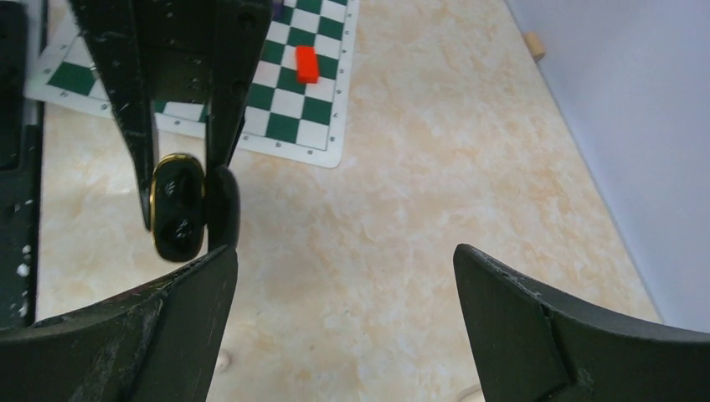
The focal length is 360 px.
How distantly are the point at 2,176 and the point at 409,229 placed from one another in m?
0.406

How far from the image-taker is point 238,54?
0.512 feet

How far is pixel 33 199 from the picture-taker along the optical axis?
331 mm

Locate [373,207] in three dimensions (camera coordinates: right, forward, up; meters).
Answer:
(0.021, 0.432, -0.004)

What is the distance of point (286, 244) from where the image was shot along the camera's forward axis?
0.384 metres

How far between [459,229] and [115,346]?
16.71 inches

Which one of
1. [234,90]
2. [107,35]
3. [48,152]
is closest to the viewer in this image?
[107,35]

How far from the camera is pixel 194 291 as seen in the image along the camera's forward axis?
107 mm

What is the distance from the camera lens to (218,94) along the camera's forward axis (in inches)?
6.56

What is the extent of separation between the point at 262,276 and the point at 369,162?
0.625 ft

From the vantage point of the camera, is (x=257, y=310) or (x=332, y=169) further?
(x=332, y=169)

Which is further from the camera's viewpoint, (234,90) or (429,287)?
(429,287)

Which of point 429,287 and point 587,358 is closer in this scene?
point 587,358

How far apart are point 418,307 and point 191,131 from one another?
1.045 feet

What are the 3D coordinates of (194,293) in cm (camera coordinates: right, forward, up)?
(-4.8, 10.7, -2.7)

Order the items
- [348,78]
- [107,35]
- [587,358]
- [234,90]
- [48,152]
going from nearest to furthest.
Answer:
[587,358], [107,35], [234,90], [48,152], [348,78]

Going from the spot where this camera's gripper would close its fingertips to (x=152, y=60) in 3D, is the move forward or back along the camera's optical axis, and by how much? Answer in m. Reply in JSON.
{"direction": "forward", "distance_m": 0.025}

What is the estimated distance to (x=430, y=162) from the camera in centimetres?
48.2

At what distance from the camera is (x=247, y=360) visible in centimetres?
33.3

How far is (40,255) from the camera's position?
1.037 ft

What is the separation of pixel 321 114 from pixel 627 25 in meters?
0.469

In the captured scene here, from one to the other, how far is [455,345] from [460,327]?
0.069ft

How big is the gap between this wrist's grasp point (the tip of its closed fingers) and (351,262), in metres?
0.253

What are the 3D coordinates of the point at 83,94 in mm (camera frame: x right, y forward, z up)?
(-288, 379, 116)

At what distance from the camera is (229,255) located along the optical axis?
0.455 ft

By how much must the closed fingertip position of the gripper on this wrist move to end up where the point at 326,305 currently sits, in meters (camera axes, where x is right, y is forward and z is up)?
(-0.025, 0.224, -0.084)

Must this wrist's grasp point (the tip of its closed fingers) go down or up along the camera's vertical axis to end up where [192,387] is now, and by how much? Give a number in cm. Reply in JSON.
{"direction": "down", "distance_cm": 3.4}
